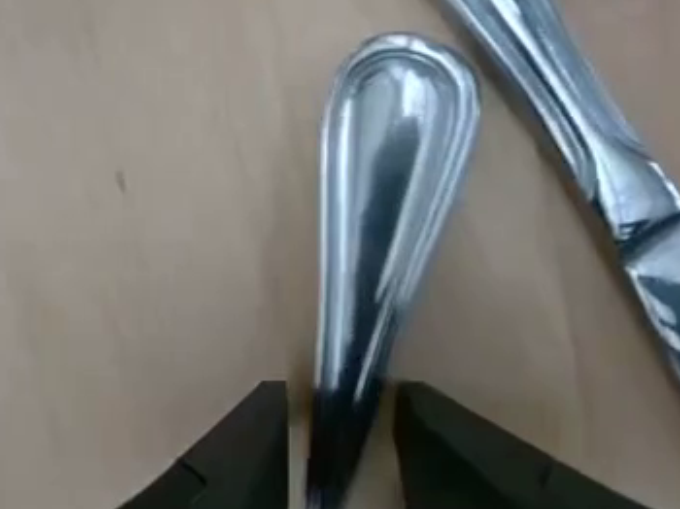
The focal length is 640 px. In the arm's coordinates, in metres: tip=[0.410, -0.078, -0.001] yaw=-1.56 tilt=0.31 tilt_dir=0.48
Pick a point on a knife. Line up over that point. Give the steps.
Knife: pixel (675, 311)
Spot straight below the gripper: (342, 420)
Error right in the image ≈ 0.053 m
Error up in the image ≈ 0.019 m
Image right, in the arm's axes = (cos(yaw), sin(yaw)) = (cos(-1.56), sin(-1.56)) = (0.011, -1.000)
Image up, in the arm's axes = (-sin(yaw), cos(yaw)) = (1.000, 0.011)
Move = error right · image right + error up · image up = 0.053 · (0.011, -1.000) + 0.019 · (1.000, 0.011) = (0.020, -0.053) m
Goal = tip + move = (0.410, -0.078) + (0.020, -0.053) = (0.430, -0.131) m
Distance to move = √(0.020² + (-0.053)²) = 0.057 m
Lined up already (within 0.02 m)? 0.057 ≥ 0.02, so no
